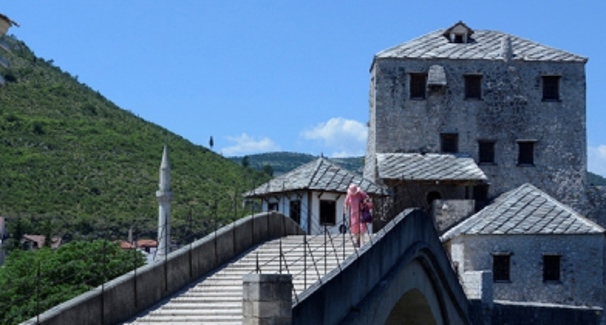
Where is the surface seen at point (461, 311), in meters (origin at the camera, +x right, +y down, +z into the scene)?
(4.93, 4.67, 30.53)

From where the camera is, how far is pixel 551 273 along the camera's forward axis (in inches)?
1496

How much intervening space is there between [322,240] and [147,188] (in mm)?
36119

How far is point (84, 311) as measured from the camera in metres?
15.3

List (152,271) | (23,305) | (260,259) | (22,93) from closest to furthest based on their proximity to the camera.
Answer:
(152,271), (260,259), (23,305), (22,93)

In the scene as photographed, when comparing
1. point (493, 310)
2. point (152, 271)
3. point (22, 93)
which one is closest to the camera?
point (152, 271)

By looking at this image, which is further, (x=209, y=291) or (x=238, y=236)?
(x=238, y=236)

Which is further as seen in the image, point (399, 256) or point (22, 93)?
point (22, 93)

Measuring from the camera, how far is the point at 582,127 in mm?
45466

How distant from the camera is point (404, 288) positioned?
2195 centimetres

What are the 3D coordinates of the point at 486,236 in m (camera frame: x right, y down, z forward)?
(7.04, 2.85, 37.90)

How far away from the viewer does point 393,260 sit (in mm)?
20539

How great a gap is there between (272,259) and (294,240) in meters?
2.86

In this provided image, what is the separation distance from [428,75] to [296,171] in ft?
44.8

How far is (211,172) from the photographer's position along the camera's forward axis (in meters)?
67.3

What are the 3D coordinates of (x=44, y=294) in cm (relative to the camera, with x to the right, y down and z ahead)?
(-813, 416, 2952)

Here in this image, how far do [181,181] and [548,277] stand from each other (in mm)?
29716

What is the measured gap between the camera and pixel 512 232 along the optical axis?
124 feet

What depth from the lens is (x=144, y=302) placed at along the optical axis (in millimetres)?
16922

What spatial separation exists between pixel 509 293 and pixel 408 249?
55.5ft

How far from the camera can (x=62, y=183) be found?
5494 cm

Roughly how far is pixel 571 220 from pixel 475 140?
7.93 m

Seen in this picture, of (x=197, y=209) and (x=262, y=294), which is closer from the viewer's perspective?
(x=262, y=294)
